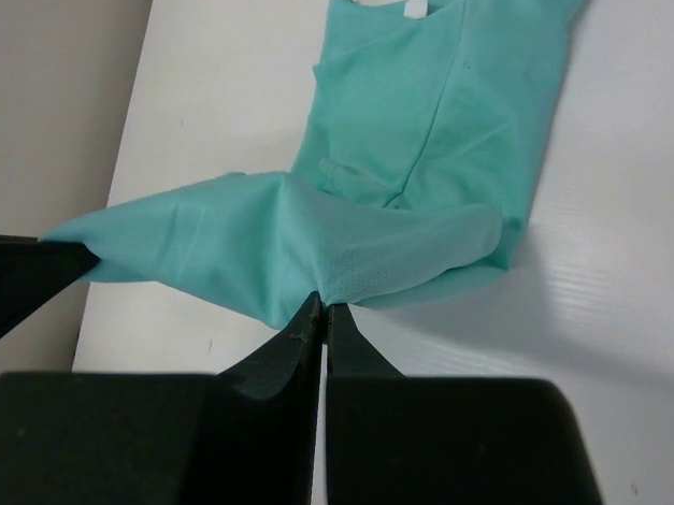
**Question:** Between point 520,42 and point 613,311, how far is it? (Unit: centimetres)
**Answer:** 18.9 centimeters

**Question:** How far back from the lens is point 598,456? (Unit: centimetres)
**Answer:** 23.7 centimeters

**Question:** depth of point 520,42
(Unit: centimetres)
**Answer:** 28.7 centimeters

**Question:** What depth does the camera see point 151,141 at? (Unit: centimetres)
**Answer:** 58.3 centimeters

**Question:** Tell me how far it is between point 151,141 and point 648,42. (Unit: centimetres)
**Answer:** 55.8 centimeters

**Question:** depth of point 141,33
(Unit: centimetres)
**Answer:** 69.7 centimeters

**Question:** I'd like the distance from the camera to point 387,103. (Unit: centimetres)
**Answer:** 35.1 centimeters

**Question:** what depth is point 613,311 at
(Unit: centimetres)
**Answer:** 24.2 centimeters

